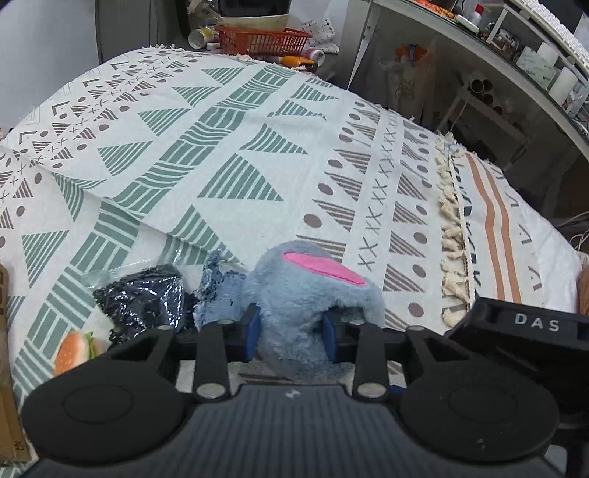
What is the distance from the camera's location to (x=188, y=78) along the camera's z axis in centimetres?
37.5

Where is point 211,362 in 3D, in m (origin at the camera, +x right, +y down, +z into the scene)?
(-0.023, 0.034, 0.072)

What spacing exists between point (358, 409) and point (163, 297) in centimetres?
14.5

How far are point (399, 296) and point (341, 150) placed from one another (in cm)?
18.7

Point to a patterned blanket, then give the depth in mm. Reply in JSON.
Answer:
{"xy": [228, 147], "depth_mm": 285}

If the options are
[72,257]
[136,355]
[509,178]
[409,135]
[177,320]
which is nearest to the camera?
[136,355]

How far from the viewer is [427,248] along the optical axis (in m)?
0.28

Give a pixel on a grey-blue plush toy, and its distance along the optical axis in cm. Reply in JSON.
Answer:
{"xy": [313, 294], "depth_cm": 12.7}

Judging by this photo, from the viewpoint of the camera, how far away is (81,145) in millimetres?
268

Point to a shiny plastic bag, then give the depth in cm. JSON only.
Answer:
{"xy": [143, 298], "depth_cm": 15.3}

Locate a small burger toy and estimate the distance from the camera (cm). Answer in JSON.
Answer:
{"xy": [73, 351], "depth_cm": 11.9}

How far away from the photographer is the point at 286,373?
0.13 m

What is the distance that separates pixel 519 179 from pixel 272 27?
82.1 cm

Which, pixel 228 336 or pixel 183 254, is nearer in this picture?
pixel 228 336

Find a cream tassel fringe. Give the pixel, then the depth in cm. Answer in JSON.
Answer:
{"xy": [455, 235], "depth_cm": 29.0}

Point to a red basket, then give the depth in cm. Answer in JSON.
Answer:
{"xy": [269, 39], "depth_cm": 44.4}

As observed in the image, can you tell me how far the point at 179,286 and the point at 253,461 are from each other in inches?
5.96

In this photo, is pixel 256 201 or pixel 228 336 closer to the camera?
pixel 228 336

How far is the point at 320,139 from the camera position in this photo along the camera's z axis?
0.32 m

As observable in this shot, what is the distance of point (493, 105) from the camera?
550 millimetres

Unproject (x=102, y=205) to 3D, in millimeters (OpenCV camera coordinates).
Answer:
(-177, -37, 211)

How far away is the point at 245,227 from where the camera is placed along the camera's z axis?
0.23 m

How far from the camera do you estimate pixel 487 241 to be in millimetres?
297
